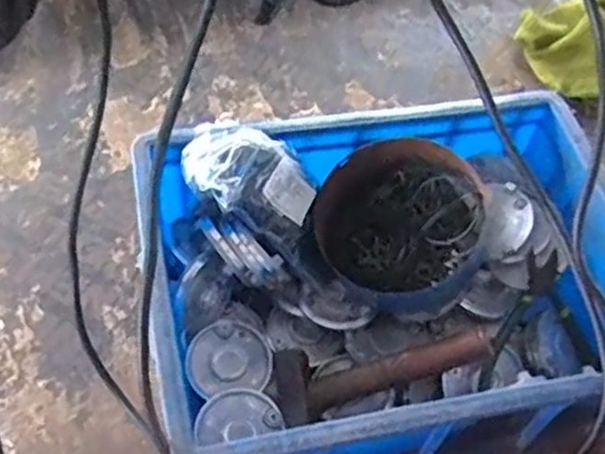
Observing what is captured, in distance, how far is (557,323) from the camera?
633 millimetres

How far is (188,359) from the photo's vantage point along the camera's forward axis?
0.61 meters

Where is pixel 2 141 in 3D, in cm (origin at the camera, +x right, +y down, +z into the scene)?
(-33.7, -9.6, 79.0)

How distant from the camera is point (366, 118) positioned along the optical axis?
64.9 cm

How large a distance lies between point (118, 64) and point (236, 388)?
0.48m

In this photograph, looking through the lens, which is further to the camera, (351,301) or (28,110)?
(28,110)

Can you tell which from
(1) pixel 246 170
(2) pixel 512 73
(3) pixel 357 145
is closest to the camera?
(1) pixel 246 170

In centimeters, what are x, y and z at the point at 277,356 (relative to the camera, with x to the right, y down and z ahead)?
(-2.2, 11.5, 61.9)

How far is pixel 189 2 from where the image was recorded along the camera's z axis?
965 millimetres

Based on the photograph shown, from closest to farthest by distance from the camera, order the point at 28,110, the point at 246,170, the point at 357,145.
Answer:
the point at 246,170, the point at 357,145, the point at 28,110

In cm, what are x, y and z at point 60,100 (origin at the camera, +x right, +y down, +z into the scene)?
(-28.4, -14.8, 83.1)

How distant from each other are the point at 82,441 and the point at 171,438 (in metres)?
0.18

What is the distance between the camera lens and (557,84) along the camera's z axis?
0.89m

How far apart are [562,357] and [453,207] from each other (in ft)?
0.53

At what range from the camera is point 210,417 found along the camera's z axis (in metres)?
0.59

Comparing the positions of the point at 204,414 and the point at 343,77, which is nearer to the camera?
the point at 204,414

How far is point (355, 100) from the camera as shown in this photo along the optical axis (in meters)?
0.86

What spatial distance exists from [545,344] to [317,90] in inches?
16.63

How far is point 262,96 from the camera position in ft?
2.82

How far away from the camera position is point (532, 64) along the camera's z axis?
0.93 m

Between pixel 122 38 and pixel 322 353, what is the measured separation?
0.52 metres

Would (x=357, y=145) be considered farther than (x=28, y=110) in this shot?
No

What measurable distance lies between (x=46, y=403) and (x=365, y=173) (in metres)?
0.36
